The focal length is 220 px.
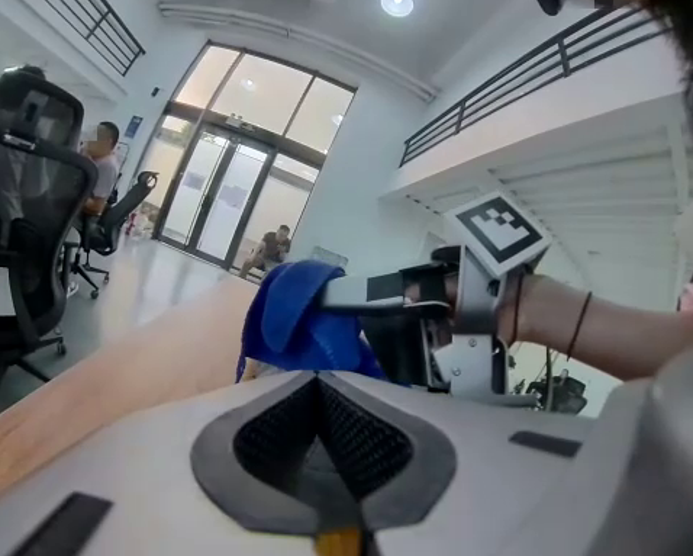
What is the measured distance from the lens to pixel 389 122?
3830mm

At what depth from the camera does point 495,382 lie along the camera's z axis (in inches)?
5.26

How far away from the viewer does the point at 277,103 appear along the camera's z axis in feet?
11.522

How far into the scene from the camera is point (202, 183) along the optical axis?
3390mm

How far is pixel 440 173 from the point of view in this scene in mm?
2419

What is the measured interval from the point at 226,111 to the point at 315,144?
1.991 m

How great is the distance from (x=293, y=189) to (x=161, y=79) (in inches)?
151.70

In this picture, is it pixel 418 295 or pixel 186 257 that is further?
pixel 186 257

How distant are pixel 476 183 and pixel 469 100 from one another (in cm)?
130.5

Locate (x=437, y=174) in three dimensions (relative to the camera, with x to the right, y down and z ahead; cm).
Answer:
(114.4, -124.2, 248.5)

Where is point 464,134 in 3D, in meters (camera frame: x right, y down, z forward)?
(1.393, -1.586, 2.095)

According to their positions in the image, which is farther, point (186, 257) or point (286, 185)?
point (286, 185)

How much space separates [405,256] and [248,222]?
3.104 m

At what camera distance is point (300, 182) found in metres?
3.893

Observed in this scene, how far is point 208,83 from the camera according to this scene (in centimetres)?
303.3

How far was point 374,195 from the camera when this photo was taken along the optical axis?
3.987m

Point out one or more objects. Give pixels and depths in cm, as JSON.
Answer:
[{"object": "cloth", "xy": [296, 317], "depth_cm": 17.3}]

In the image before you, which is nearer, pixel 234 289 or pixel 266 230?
pixel 234 289
